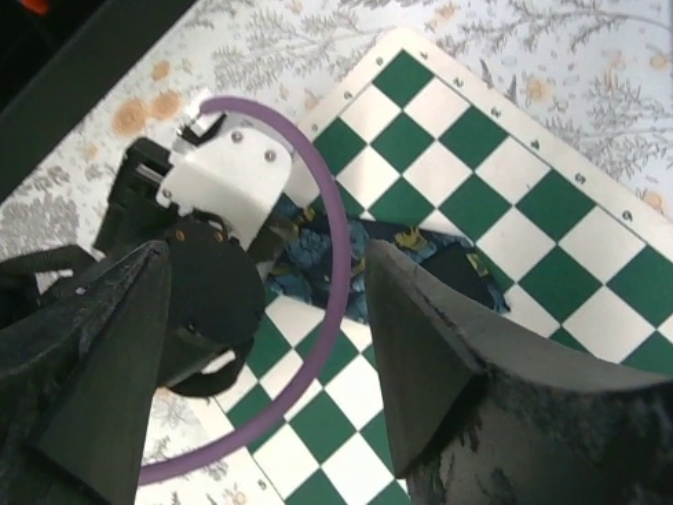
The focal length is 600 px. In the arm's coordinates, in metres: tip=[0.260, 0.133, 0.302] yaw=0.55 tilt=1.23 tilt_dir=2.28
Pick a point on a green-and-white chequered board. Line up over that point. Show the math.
Green-and-white chequered board: pixel (446, 164)
Going straight down, the gripper lands at: (449, 334)
Error right in the image ≈ 0.010 m
Error up in the image ≈ 0.121 m
Image right, in the arm's axes = (cos(yaw), sin(yaw)) = (cos(0.55), sin(0.55)) = (0.853, 0.523)
Image up, in the arm's axes = (-sin(yaw), cos(yaw)) = (-0.523, 0.853)
Move = error right × image right + error up × image up = 0.010 × (0.853, 0.523) + 0.121 × (-0.523, 0.853) = (-0.055, 0.108) m
Goal = tip + move = (0.260, 0.133) + (-0.055, 0.108) = (0.205, 0.241) m
Distance to move = √((-0.055)² + 0.108²) = 0.121 m
Lined up before moving (within 0.02 m)? 0.121 ≥ 0.02, so no
